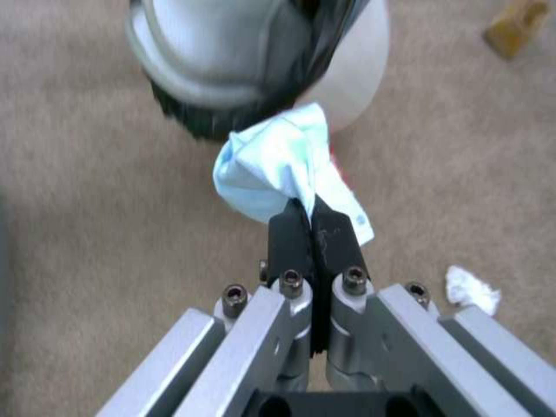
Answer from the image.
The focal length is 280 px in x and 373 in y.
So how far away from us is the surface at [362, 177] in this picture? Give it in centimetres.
around 52.6 cm
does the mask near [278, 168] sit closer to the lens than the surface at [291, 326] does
no
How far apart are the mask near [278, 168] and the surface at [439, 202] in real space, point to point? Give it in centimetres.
around 51.2 cm
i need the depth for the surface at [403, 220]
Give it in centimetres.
around 50.9 cm
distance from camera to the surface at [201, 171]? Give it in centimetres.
around 46.7 cm
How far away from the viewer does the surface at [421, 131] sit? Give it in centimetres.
around 59.8 cm
